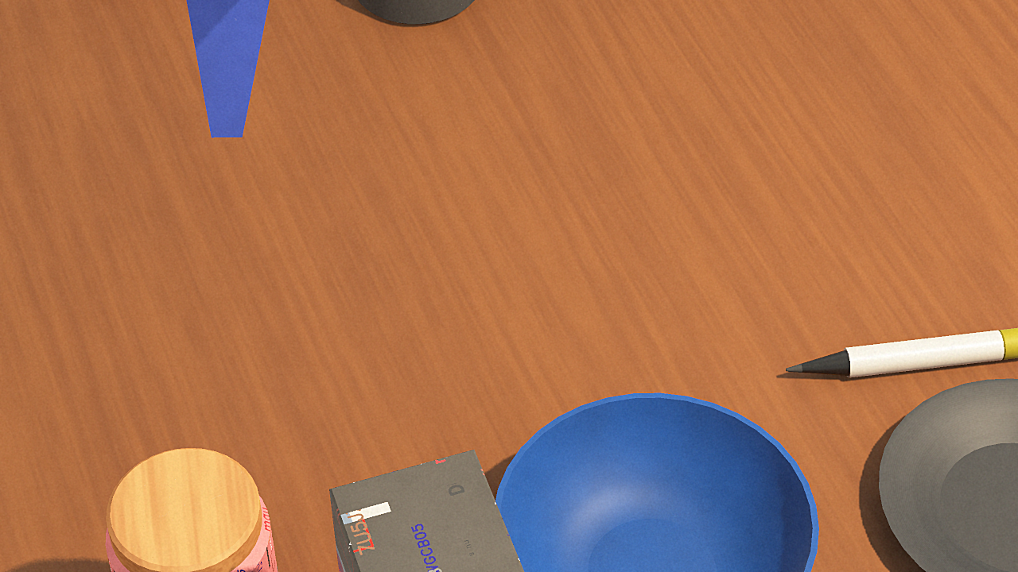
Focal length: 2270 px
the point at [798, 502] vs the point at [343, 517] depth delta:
16.6 centimetres
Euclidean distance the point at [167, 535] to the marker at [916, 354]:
41.1 centimetres
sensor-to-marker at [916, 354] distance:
116.7 centimetres
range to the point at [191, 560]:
96.8 centimetres
